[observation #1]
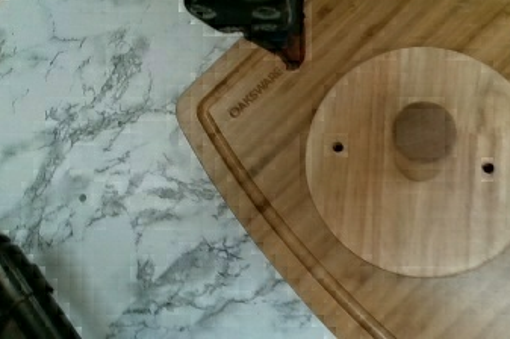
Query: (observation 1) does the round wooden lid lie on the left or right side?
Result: right
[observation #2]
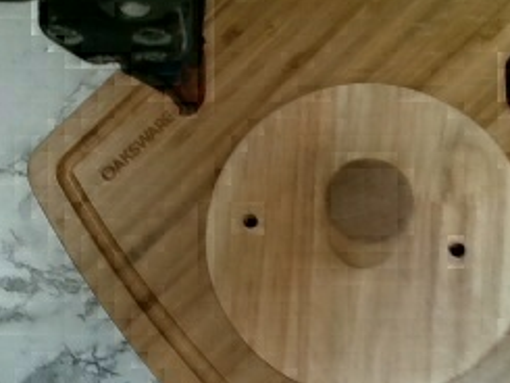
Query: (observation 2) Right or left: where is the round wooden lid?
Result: right
